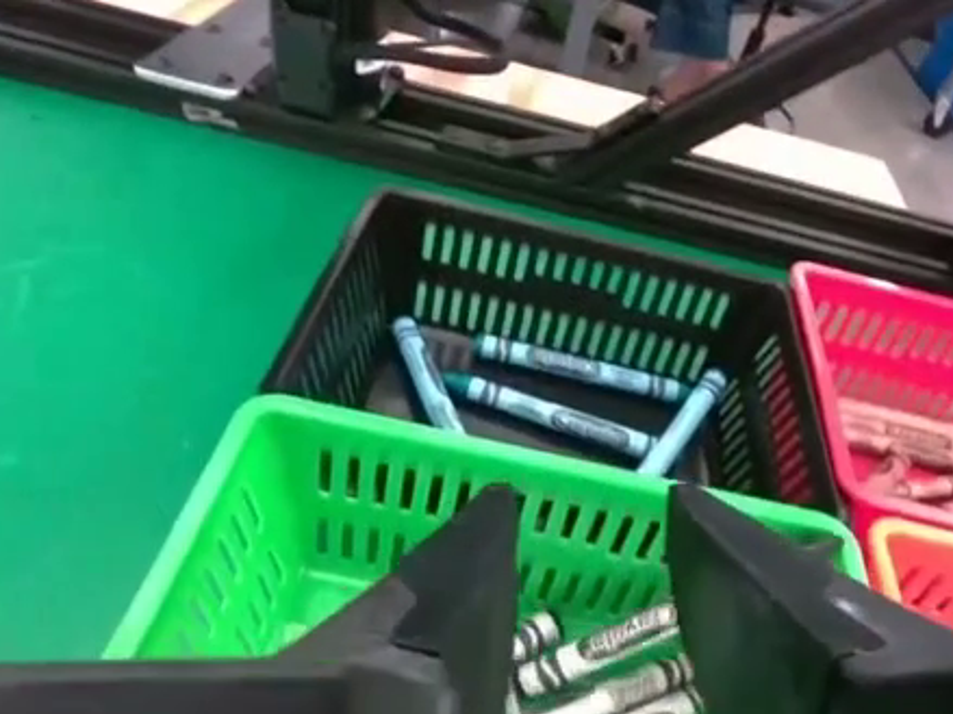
1. What distance lies between the grey-white crayon at (548, 673) and the tips of the gripper?
The grey-white crayon at (548, 673) is located 9.0 cm from the end effector's fingertips.
2. How distant is the green basket at (331, 487) from the gripper fingertips?
The green basket at (331, 487) lies roughly 9.0 cm from the fingertips.
3. So if I just push forward from here, do I pass within 2 cm of the dark basket at (450, 263)? (Y/N)
N
4. distance camera the dark basket at (450, 263)
The dark basket at (450, 263) is at a depth of 25.1 cm.
